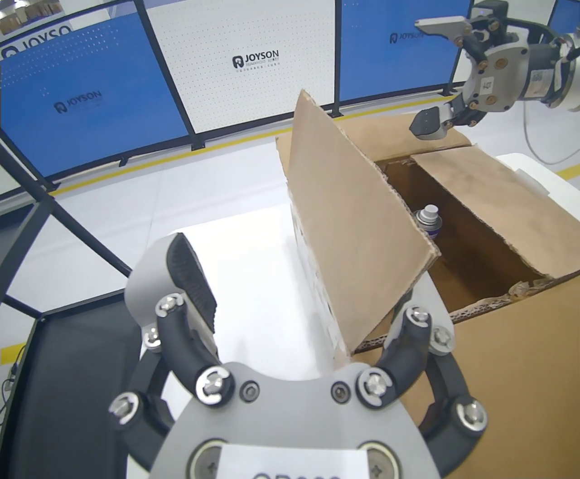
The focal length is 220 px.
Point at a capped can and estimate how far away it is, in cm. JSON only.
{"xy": [428, 220], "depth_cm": 30.2}
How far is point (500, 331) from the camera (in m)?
0.153
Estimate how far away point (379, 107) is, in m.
2.310
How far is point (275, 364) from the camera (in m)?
0.304
